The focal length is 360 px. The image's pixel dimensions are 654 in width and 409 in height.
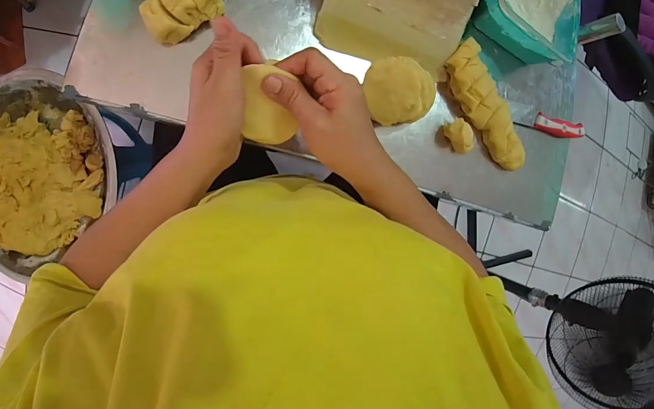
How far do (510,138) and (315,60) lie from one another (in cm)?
29.5

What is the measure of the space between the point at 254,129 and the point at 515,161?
341 mm

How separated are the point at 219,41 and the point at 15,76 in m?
0.571

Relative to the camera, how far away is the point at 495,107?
15.99 inches

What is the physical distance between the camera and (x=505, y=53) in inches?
17.23

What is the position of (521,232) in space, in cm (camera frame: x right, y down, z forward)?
(74.2, 11.5, 123.6)

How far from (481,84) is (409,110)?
4.52 inches

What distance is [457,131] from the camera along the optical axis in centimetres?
39.6

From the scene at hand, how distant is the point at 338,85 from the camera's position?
25.7cm

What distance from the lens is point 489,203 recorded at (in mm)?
462

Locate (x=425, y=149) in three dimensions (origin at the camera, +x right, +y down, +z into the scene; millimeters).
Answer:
(122, -66, 431)

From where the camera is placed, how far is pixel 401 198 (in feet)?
0.982

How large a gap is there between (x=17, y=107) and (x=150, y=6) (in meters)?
0.490

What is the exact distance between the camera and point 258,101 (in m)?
0.280

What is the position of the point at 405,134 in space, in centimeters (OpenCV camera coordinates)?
(9.4, -8.1, 41.9)

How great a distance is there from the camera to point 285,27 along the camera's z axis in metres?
0.374

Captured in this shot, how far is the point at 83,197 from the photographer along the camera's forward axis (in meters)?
0.585

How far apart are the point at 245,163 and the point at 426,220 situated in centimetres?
64.7
